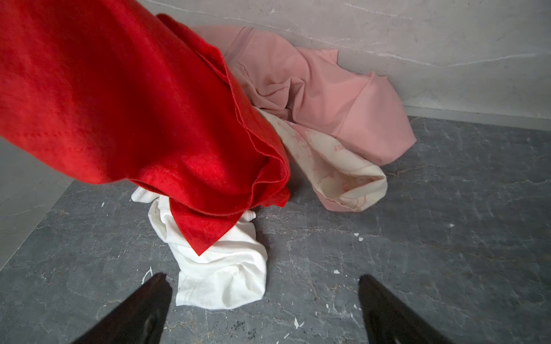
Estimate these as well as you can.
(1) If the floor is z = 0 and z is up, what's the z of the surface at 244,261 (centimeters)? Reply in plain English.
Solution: The surface at 244,261 is 2.6 centimetres above the floor.
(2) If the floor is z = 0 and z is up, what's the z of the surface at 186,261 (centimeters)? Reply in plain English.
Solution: The surface at 186,261 is 4.1 centimetres above the floor.
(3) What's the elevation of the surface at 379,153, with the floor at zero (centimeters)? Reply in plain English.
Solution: Relative to the floor, the height of the surface at 379,153 is 5.3 centimetres.
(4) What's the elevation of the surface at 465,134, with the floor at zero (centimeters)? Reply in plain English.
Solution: Measured up from the floor, the surface at 465,134 is at 0.0 centimetres.
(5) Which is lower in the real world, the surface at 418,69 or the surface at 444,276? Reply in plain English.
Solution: Of the surface at 418,69 and the surface at 444,276, the surface at 444,276 is lower.
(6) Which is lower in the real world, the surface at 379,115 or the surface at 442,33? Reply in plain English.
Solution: Of the surface at 379,115 and the surface at 442,33, the surface at 379,115 is lower.
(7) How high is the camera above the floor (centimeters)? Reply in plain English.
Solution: The lens's height over the floor is 29.0 centimetres.
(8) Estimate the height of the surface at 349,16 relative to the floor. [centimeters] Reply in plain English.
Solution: Measured up from the floor, the surface at 349,16 is at 12.7 centimetres.
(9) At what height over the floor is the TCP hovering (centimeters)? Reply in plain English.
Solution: The tool tip's height over the floor is 18.7 centimetres.
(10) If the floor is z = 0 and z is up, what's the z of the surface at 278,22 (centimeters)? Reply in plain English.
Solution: Relative to the floor, the height of the surface at 278,22 is 12.5 centimetres.
